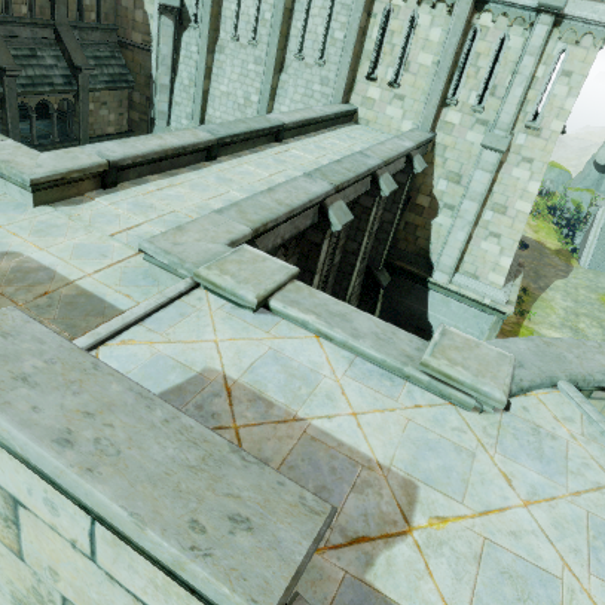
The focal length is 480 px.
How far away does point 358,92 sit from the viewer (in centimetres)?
1782

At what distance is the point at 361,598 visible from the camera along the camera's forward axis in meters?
3.60

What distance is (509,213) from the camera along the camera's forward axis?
667 inches

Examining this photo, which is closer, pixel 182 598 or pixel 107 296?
pixel 182 598

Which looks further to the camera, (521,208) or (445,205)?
(445,205)

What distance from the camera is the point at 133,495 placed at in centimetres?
219

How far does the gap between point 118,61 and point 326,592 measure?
24203mm

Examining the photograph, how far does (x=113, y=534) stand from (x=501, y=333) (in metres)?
26.1

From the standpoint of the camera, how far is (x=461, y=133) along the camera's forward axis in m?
16.7

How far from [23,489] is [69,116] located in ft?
73.0

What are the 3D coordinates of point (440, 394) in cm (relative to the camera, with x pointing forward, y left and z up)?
(547, -158, -101)

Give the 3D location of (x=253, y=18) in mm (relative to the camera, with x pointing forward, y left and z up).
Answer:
(18506, 1993, 11689)

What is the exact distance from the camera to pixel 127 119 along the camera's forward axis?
23050 millimetres

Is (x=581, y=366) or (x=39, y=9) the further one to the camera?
(x=39, y=9)

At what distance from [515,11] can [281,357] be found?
49.5 feet

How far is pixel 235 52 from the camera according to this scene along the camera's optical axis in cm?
1952

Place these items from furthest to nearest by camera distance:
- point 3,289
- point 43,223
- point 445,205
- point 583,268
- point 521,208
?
1. point 583,268
2. point 445,205
3. point 521,208
4. point 43,223
5. point 3,289

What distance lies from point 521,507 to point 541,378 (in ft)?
6.55

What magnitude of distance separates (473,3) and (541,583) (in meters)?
16.5

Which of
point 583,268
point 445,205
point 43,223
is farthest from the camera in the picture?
point 583,268

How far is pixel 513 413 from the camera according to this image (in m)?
5.52

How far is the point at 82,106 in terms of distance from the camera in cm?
2027

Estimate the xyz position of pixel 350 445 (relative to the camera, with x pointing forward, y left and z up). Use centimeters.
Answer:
(469, -46, -134)
